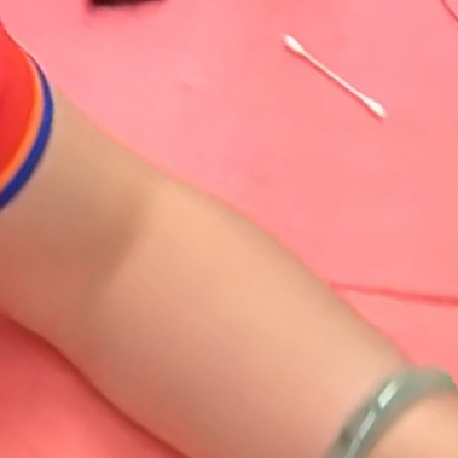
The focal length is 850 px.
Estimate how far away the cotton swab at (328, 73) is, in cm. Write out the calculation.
Edges: (283, 37), (386, 118)
Real span ≈ 7.1 cm
Apparent span = sqrt((386 - 283)^2 + (118 - 37)^2) = 131 px
Distance from the camera = focal length * real span / apparent span = 850 * 7.1 / 131 = 46.1 cm
